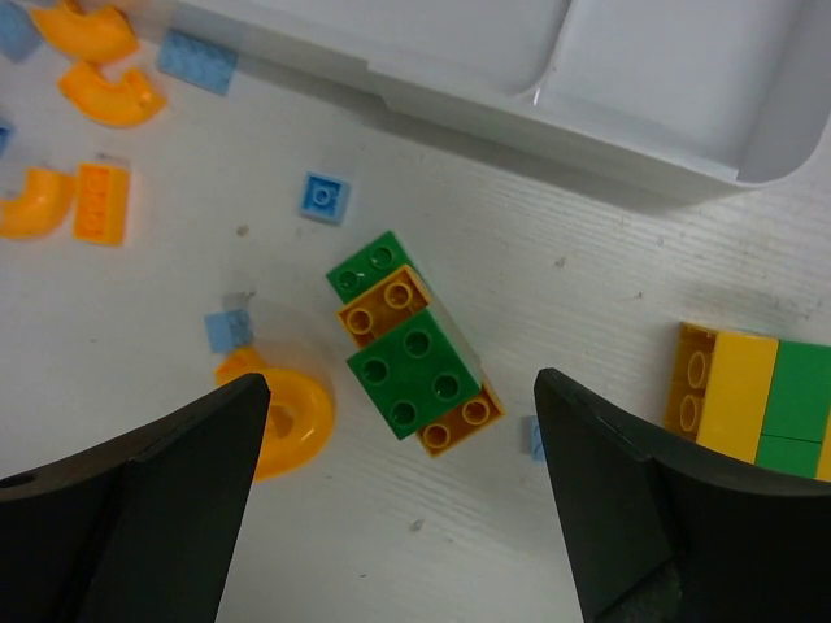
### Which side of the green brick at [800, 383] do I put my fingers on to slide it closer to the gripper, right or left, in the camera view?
right

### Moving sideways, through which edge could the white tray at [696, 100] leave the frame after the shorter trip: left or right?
right

